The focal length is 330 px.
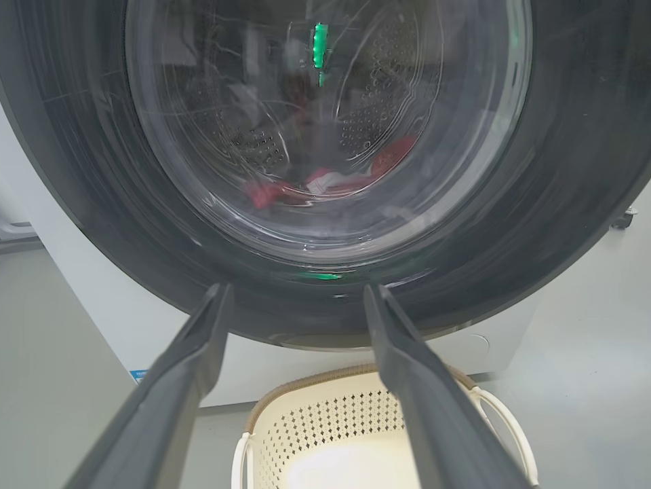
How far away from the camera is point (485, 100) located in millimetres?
287

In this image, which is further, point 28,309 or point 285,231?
point 28,309

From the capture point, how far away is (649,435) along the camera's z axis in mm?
468

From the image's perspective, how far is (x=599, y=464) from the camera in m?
0.44

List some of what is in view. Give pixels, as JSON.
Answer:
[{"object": "clothes", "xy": [390, 157]}, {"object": "drum", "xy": [376, 87]}, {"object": "washing machine door", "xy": [582, 169]}]

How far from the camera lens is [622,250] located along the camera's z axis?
807 millimetres

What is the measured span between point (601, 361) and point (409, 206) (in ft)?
1.64

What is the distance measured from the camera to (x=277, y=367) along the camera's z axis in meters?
0.46

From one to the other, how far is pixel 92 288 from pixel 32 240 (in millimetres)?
801

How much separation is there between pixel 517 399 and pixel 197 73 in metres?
0.60

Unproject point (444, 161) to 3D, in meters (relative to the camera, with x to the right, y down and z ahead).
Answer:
(0.112, -0.078, 0.320)

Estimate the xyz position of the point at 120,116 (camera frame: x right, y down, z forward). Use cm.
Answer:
(-16.3, -10.2, 24.9)

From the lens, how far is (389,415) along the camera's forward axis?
17.86 inches

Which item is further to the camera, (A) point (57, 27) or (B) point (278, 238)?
(B) point (278, 238)

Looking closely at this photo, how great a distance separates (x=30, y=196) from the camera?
10.68 inches

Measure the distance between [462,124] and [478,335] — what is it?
0.29m

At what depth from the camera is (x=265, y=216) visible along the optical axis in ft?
1.16

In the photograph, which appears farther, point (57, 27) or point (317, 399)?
point (317, 399)
